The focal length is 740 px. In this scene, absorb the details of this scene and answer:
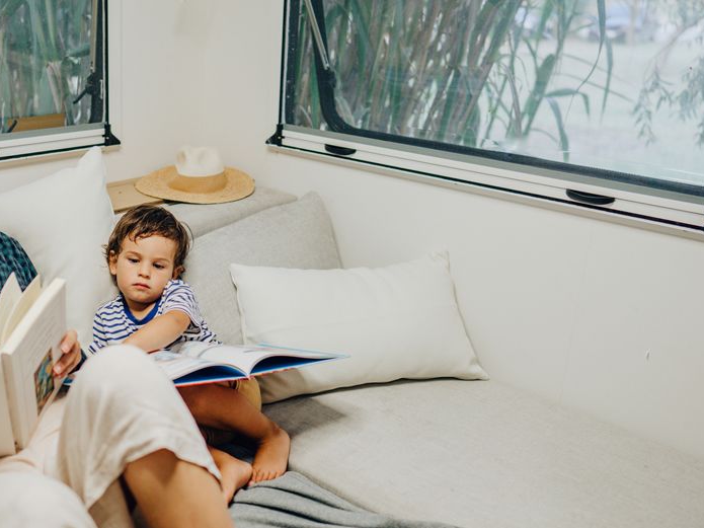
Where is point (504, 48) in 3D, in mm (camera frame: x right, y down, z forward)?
(392, -556, 1941)

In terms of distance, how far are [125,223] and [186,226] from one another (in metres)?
0.31

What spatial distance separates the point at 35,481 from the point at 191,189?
1.22m

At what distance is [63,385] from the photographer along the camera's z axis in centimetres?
149

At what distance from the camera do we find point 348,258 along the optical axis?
7.53 ft

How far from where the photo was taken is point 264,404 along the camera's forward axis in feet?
5.91

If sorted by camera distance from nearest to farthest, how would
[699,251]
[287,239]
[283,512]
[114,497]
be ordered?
[114,497] → [283,512] → [699,251] → [287,239]

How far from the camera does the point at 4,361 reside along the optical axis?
100 centimetres

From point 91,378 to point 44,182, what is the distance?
721 millimetres

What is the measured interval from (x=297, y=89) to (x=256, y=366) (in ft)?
3.70

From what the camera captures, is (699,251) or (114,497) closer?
(114,497)

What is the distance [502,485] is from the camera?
1572 mm

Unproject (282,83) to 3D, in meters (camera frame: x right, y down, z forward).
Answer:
(-0.22, -0.57, 2.31)

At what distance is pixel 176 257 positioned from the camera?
5.90 feet

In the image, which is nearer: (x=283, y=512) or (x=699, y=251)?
(x=283, y=512)

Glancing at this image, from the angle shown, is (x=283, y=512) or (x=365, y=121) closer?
(x=283, y=512)

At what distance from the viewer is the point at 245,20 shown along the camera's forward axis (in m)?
2.33

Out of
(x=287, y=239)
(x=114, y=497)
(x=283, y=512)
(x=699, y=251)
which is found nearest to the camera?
(x=114, y=497)

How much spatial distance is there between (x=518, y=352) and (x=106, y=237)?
1.12 meters

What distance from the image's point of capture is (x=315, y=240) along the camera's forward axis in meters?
2.14

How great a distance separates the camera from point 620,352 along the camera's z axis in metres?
1.88

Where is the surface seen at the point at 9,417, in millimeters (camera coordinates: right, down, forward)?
(-521, 233, 1091)

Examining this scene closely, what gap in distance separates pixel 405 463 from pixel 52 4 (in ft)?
4.96
